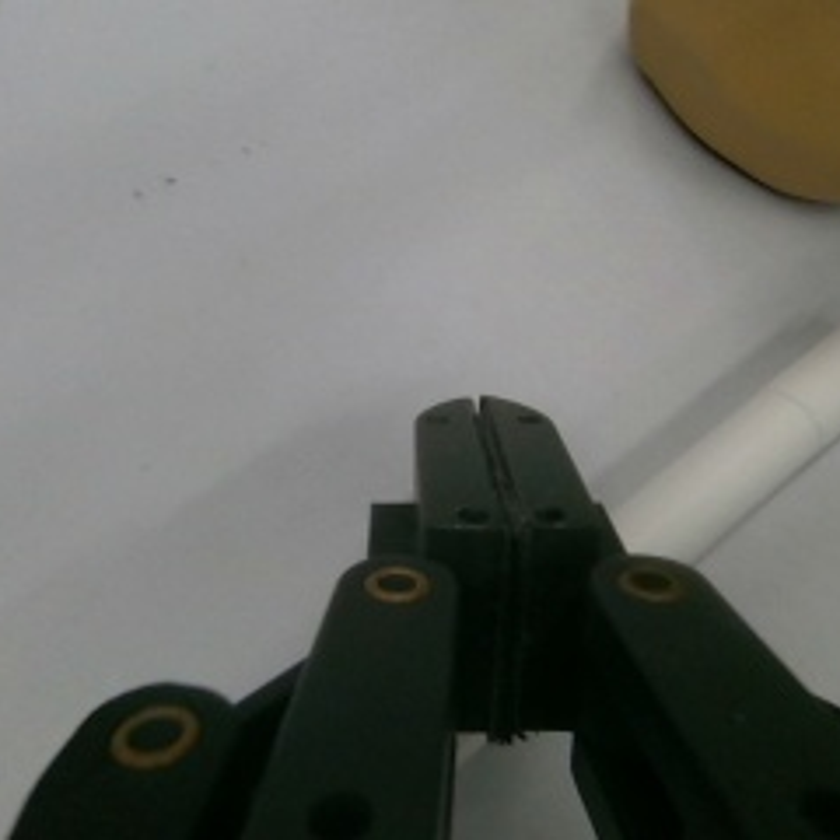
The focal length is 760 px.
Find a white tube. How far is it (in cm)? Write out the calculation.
Position in the image: (820, 393)
Opposite edges: (749, 404), (799, 466)
Size in the image = √((799 - 749)² + (466 - 404)²) = 80 px
True size ≈ 1.2 cm
Distance = focal length × true size / size in the image = 760 × 1.2 / 80 = 11.4 cm
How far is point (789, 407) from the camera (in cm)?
12.2
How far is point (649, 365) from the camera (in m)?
0.126
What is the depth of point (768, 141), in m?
0.129
